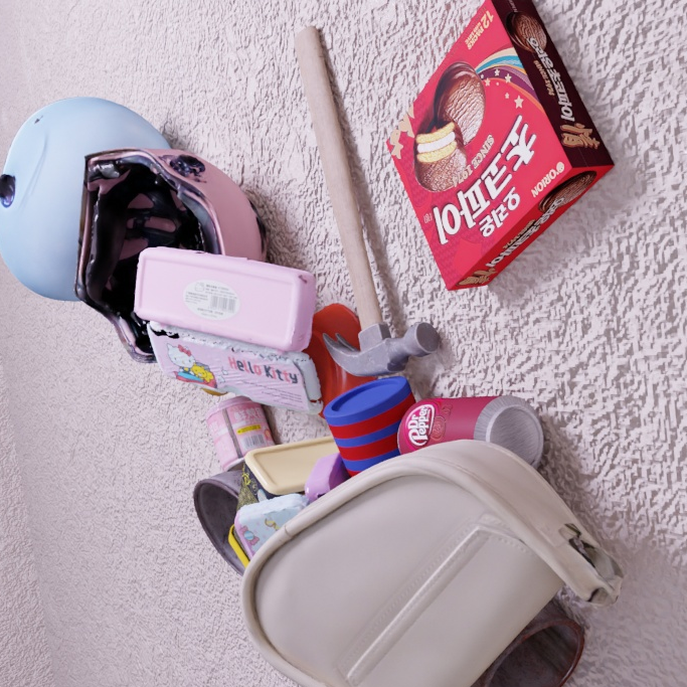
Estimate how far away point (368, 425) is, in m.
0.75
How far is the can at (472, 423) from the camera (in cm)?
69.0
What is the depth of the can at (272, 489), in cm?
87.1
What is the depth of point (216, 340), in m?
0.85
